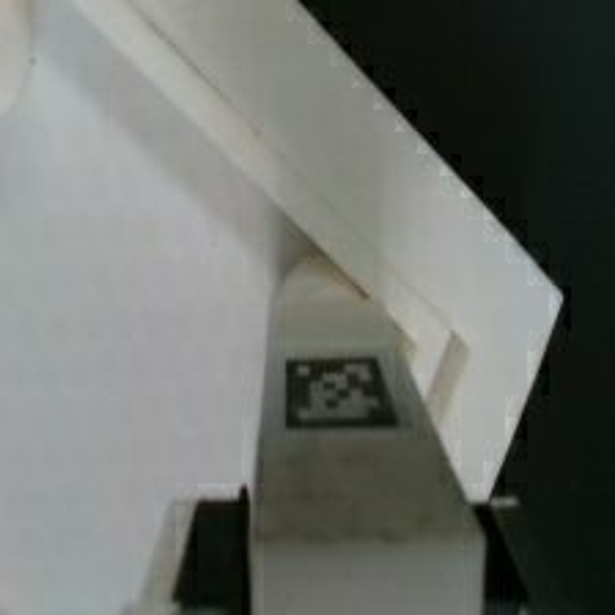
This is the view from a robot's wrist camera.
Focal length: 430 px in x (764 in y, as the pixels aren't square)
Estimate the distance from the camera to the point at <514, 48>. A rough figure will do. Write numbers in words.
Fourteen centimetres

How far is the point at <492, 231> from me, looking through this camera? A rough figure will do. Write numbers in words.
Twelve centimetres

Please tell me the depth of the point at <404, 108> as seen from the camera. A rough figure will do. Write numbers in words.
Fourteen centimetres

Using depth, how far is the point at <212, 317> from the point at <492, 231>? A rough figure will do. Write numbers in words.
Nine centimetres

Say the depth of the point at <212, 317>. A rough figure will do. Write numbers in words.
Fourteen centimetres

